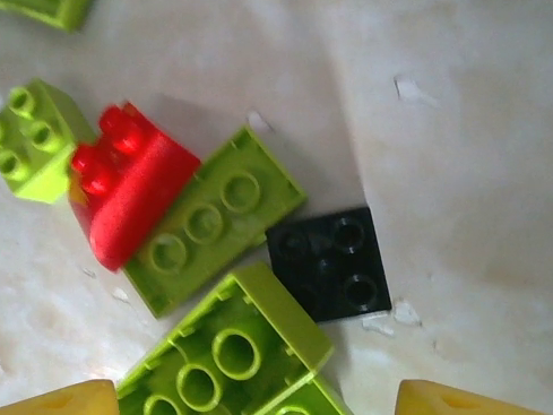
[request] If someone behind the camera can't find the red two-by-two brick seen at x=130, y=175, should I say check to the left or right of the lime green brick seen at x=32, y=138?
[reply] Right.
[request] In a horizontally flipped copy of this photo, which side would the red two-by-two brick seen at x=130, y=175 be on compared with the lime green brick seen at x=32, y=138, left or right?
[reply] Left.
